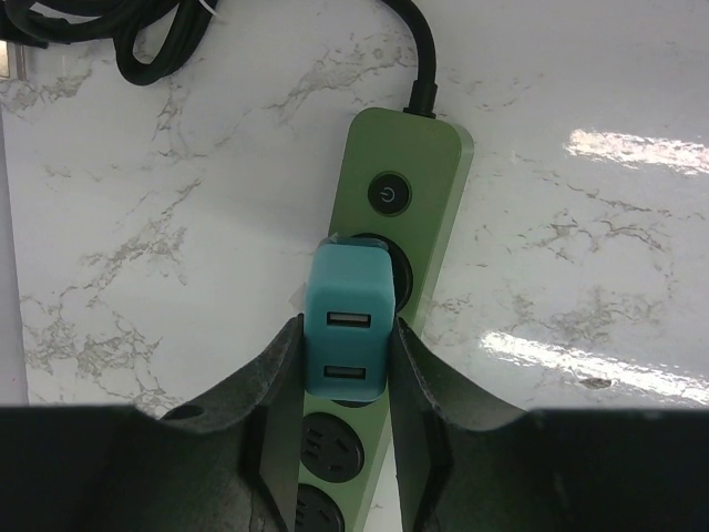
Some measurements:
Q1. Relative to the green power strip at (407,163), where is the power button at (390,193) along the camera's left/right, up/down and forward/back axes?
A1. left 0.006 m; down 0.010 m; forward 0.004 m

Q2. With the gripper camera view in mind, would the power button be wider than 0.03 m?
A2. no

